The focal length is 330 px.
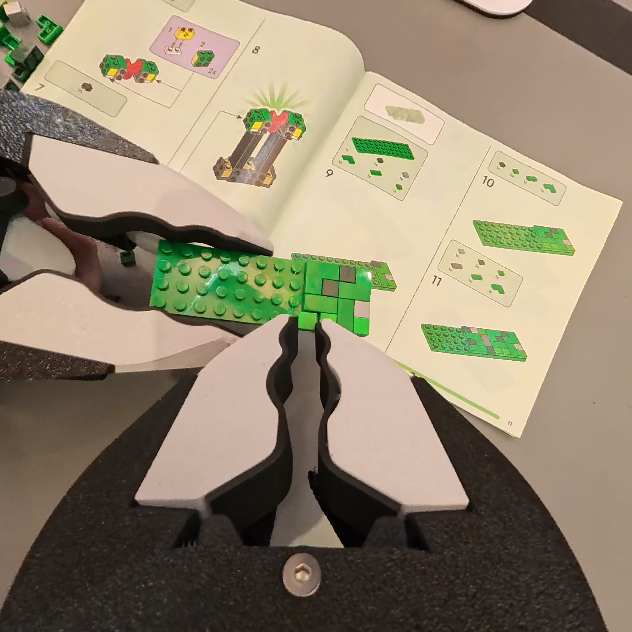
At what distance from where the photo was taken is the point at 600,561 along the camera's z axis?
195 millimetres

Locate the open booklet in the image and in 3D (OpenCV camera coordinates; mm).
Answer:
[466,250], at (99, -41, 228)

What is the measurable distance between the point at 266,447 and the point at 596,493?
0.244 metres

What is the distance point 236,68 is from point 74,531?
0.885 ft

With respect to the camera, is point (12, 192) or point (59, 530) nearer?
point (59, 530)

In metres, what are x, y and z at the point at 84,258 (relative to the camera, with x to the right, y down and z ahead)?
(-0.115, -0.027, 0.164)

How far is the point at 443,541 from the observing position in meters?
0.054

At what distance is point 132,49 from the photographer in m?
0.240

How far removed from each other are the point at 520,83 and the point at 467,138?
6.2 cm

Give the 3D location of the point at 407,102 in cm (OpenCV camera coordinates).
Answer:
(6.2, -14.4, 24.6)

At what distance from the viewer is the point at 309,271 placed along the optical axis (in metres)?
0.154

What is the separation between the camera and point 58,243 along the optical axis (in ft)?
0.462

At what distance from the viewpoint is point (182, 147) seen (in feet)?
0.722

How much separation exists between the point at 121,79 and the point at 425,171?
214 mm

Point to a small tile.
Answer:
(307, 319)

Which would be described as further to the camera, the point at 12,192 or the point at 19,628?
the point at 12,192

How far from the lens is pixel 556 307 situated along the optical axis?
0.225m

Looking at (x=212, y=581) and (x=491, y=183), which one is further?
(x=491, y=183)

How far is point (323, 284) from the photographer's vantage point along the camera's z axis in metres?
0.154
